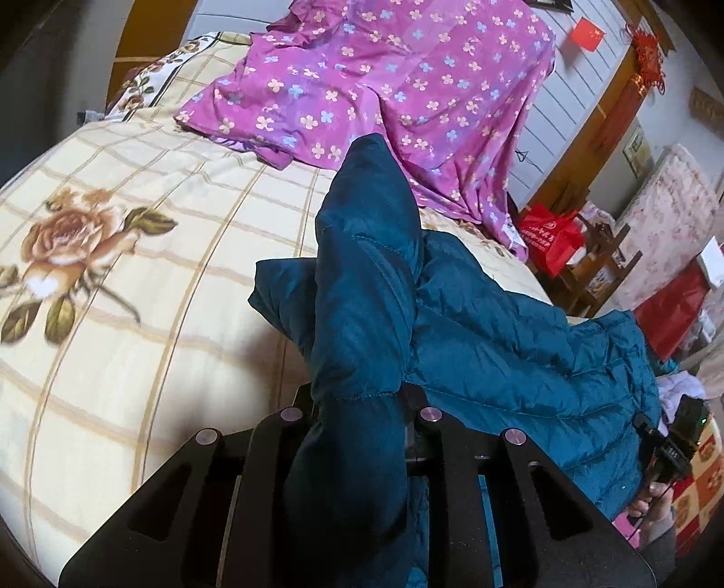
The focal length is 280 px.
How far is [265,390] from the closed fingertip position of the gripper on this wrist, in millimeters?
132

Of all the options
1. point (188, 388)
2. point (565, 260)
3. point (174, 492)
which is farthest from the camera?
point (565, 260)

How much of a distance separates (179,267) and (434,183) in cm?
90.5

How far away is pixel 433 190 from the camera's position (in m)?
0.948

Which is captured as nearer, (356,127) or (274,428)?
(274,428)

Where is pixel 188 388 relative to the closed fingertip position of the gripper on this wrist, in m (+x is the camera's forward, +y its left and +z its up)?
(0.059, 0.138, -0.041)

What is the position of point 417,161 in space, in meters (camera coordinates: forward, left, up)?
(0.896, -0.213, 0.478)

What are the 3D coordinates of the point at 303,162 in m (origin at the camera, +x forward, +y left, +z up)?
(0.602, 0.129, 0.317)

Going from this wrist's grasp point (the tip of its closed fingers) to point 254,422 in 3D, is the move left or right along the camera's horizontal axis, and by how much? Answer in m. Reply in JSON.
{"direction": "left", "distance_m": 0.084}

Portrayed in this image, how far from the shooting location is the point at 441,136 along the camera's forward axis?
0.859 metres

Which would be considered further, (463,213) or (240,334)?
(463,213)

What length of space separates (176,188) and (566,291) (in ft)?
5.023

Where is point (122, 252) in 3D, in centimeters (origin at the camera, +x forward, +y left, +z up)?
(23.1, 26.7, 5.0)

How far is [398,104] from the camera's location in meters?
0.766

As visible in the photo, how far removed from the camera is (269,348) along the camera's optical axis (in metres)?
0.255

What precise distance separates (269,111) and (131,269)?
1.668 ft

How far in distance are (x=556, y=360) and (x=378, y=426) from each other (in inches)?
8.72

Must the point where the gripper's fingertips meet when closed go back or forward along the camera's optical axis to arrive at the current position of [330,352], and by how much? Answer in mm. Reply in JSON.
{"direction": "back", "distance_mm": 39}

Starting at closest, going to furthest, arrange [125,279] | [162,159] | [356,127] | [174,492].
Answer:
[174,492]
[125,279]
[162,159]
[356,127]

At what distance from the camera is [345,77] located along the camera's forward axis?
64.5 cm

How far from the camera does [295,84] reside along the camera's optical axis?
20.43 inches

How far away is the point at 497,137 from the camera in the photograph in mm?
824

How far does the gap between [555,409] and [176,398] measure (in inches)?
12.44

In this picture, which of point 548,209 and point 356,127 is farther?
point 548,209

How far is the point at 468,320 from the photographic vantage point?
0.194 metres

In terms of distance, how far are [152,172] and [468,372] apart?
511mm

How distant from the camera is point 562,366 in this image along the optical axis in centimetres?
20.5
